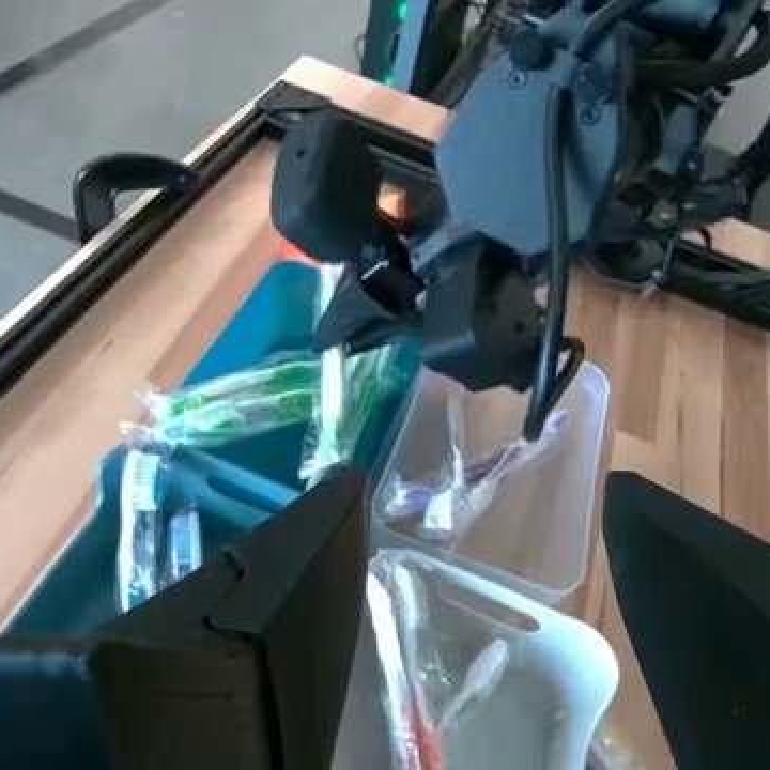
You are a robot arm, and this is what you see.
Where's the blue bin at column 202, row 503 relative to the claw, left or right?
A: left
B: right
A
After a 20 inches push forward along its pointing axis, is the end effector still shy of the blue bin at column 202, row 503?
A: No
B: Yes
A
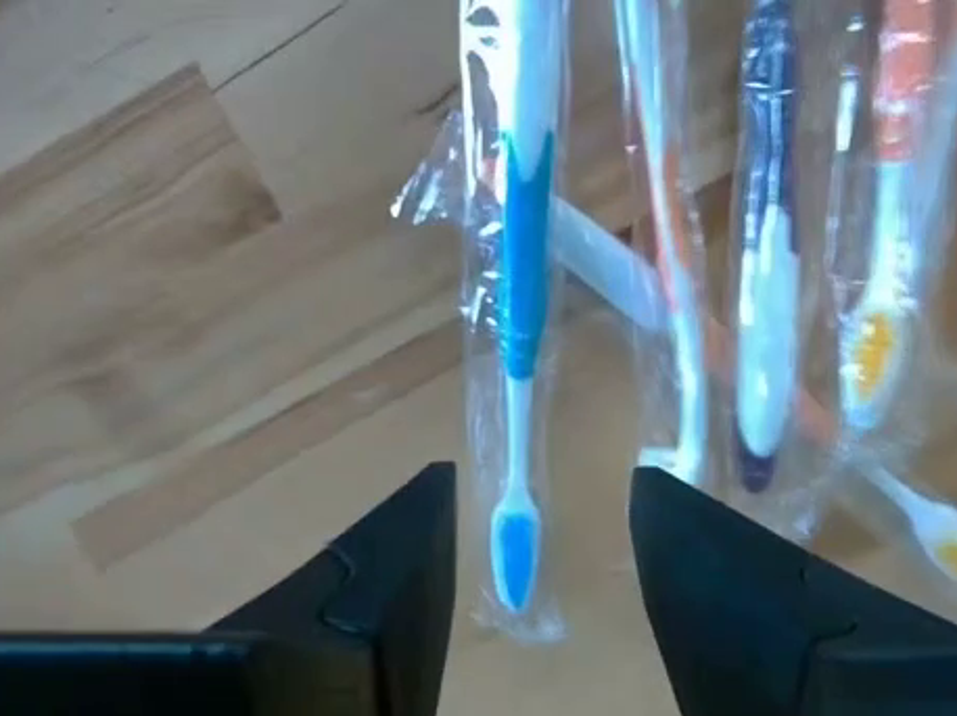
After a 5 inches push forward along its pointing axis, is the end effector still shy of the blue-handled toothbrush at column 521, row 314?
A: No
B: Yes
A
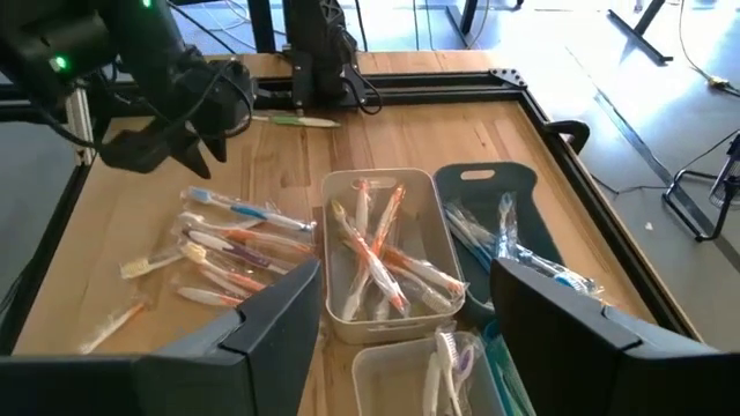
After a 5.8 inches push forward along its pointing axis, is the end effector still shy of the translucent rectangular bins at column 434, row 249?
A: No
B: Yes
B
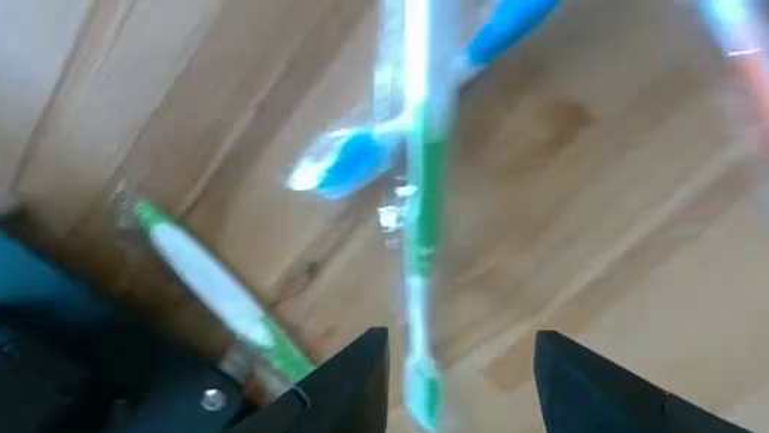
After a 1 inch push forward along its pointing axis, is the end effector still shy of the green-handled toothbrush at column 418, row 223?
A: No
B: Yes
B
